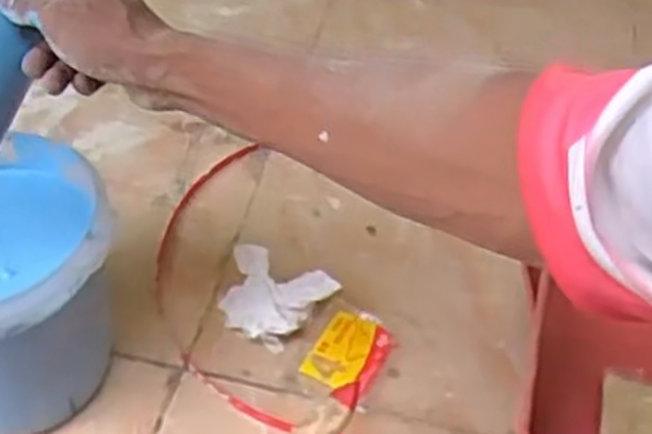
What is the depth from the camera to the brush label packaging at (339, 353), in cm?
84.3
